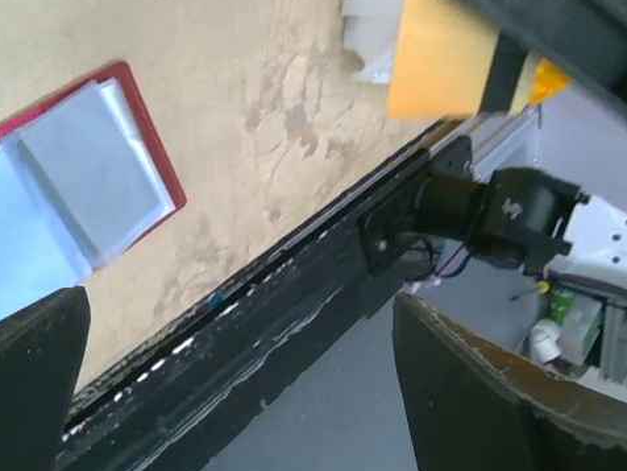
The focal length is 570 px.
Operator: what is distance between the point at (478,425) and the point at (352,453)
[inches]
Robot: 22.5 in
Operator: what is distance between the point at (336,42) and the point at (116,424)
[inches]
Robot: 13.1 in
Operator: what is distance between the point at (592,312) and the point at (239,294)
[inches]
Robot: 33.4 in
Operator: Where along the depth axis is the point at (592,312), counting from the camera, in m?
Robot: 1.073 m
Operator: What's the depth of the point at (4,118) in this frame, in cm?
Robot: 27.8 cm
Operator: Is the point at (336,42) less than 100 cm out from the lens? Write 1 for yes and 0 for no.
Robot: 1
